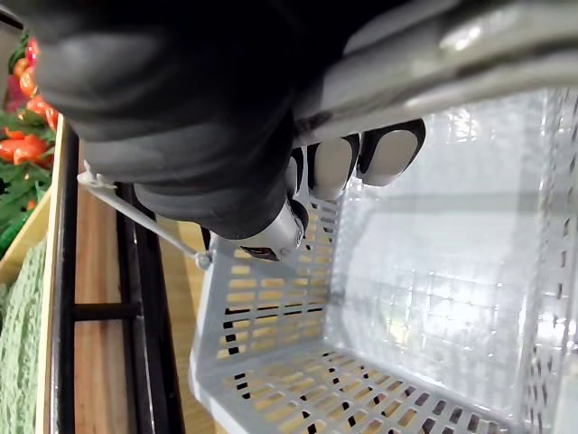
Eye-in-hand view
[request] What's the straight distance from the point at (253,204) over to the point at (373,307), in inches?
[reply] I'd say 11.8 inches.
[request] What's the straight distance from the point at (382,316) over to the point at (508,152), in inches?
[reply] I'd say 8.3 inches.
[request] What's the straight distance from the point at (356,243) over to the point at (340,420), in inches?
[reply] I'd say 7.6 inches.
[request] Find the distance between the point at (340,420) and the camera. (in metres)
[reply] Somewhere near 0.227 metres.
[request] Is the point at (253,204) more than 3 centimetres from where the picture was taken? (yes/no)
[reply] Yes.
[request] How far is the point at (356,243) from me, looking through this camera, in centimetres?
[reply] 35.2 centimetres.
